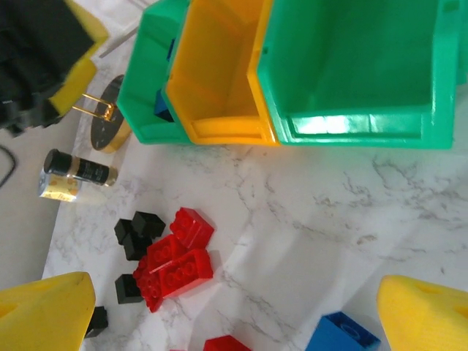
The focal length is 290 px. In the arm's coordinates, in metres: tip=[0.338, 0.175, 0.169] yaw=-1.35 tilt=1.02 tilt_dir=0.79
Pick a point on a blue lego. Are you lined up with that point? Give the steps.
Blue lego: pixel (337, 333)
Spot straight below the gripper: (379, 289)
Gap right in the picture ≈ -0.021 m
Gap up in the picture ≈ -0.026 m
Picture right, in the arm's axes = (cos(yaw), sin(yaw)) = (cos(-1.35), sin(-1.35)) = (0.219, -0.976)
Picture up, in the arm's axes = (-sin(yaw), cos(yaw)) = (0.976, 0.219)
Move = gap right × picture right + gap up × picture up = -0.021 × (0.219, -0.976) + (-0.026) × (0.976, 0.219) = (-0.030, 0.015) m
New position = tip + move = (0.338, 0.175) + (-0.030, 0.015) = (0.308, 0.190) m
Distance to move = √((-0.030)² + 0.015²) = 0.034 m
Lined up (within 0.02 m)? 0.034 ≥ 0.02, so no
